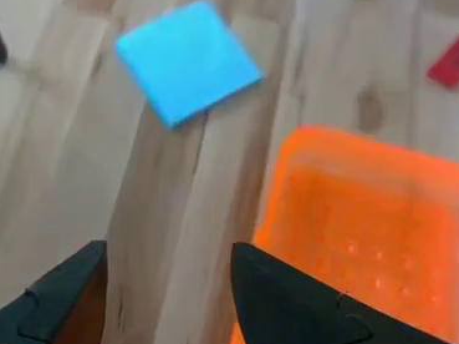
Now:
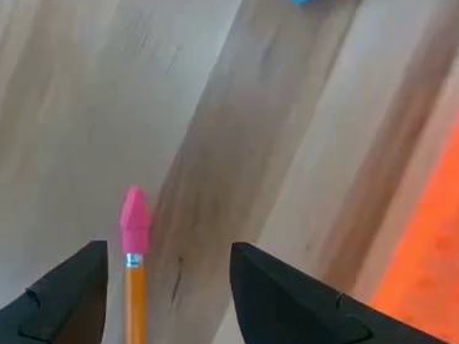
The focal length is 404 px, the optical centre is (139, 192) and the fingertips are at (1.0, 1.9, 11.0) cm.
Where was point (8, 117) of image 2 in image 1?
[2, 210]
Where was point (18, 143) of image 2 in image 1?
[9, 226]
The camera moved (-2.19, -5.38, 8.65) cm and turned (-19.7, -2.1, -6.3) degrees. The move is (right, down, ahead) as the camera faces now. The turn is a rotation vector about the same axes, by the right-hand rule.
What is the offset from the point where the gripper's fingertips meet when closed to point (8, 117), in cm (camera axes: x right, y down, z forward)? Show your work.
In image 1: (2, 210)
Lens distortion: small
With the camera's turn undone = (2, 210) rotated by (19.7, 2.1, 6.3) degrees = (19, 53)
Shift in y = 53 − 117 = -64 px
Pixels from centre = 53 − 192 = -139 px
Depth = (focal length × move down − pixels from centre × move ahead) ÷ shift = (404 × (-5.38) − (-139) × 8.65) ÷ (-64) = (-2173.52 − (-1202.35)) ÷ (-64) = -971.17 ÷ (-64) = 15.2 cm
Right of the camera = (x − centre x) × depth ÷ focal length = (8 − 139) × 15.2 ÷ 404 = -4.9 cm
Down from the camera = (y − centre y) × depth ÷ focal length = (117 − 192) × 15.2 ÷ 404 = -2.8 cm
Offset = (right, down, depth) − fingertips = (-4.9, -2.8, 15.2) − (1.0, 1.9, 11.0) = (-5.9, -4.7, 4.2) cm
Between the fingers? no
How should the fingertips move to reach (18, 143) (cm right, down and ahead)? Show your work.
In image 1: (9, 226)
Lens distortion: small
With the camera's turn undone = (9, 226) rotated by (19.7, 2.1, 6.3) degrees = (26, 71)
Shift in y = 71 − 143 = -72 px
Pixels from centre = 71 − 192 = -121 px
Depth = (focal length × move down − pixels from centre × move ahead) ÷ shift = (404 × (-5.38) − (-121) × 8.65) ÷ (-72) = (-2173.52 − (-1046.65)) ÷ (-72) = -1126.87 ÷ (-72) = 15.7 cm
Right of the camera = (x − centre x) × depth ÷ focal length = (18 − 139) × 15.7 ÷ 404 = -4.7 cm
Down from the camera = (y − centre y) × depth ÷ focal length = (143 − 192) × 15.7 ÷ 404 = -1.9 cm
Offset = (right, down, depth) − fingertips = (-4.7, -1.9, 15.7) − (1.0, 1.9, 11.0) = (-5.7, -3.8, 4.7) cm
Between the fingers? no
